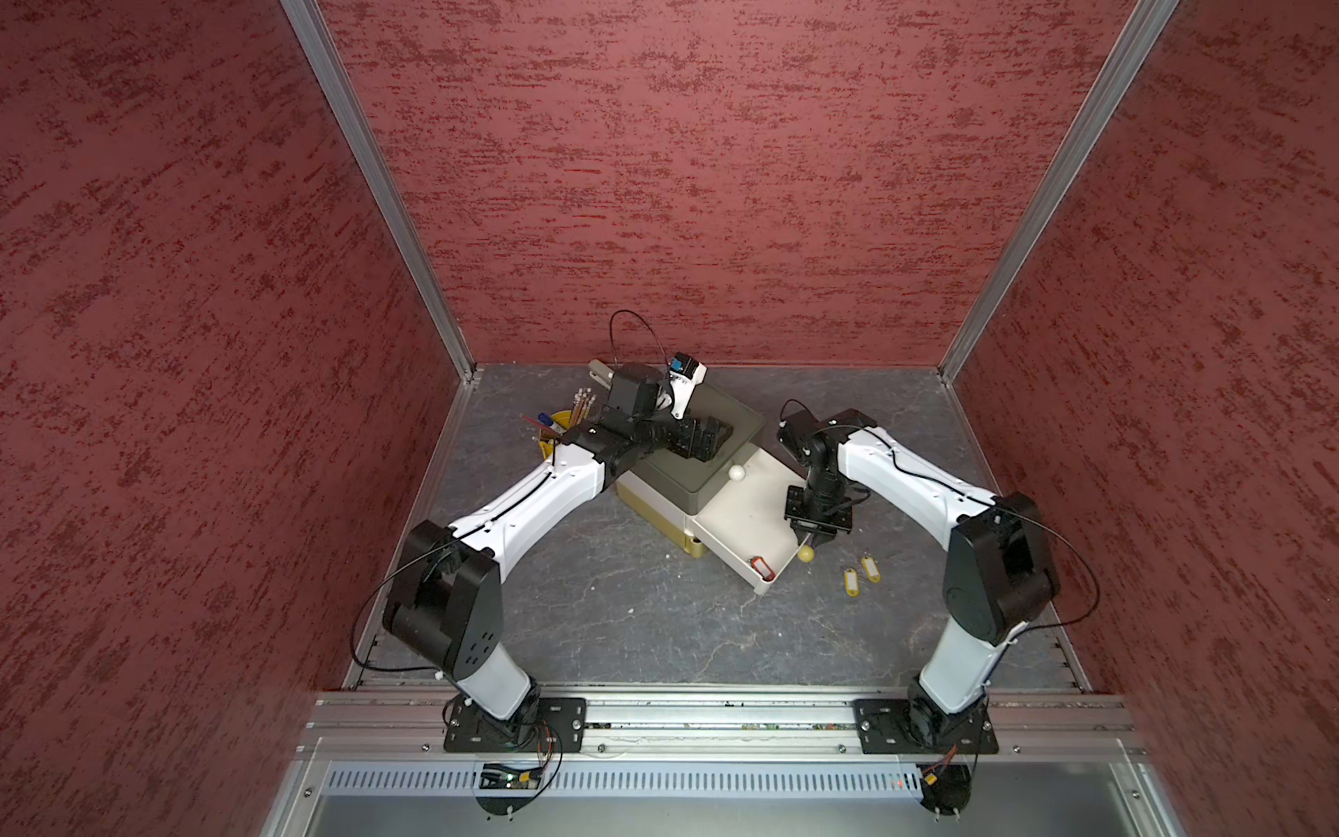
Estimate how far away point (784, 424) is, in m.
0.774
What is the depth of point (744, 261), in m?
1.040
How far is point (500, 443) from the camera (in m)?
1.097
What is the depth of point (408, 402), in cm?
102.5
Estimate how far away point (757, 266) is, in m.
1.049
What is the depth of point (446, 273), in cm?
106.2
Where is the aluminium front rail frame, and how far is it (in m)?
(1060, 729), 0.775 m
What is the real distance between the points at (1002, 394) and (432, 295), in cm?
123.4
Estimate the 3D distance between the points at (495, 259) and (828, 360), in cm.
80.4
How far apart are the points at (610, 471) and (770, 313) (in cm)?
66.8
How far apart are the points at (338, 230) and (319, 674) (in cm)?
69.7
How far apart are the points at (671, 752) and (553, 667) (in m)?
0.222
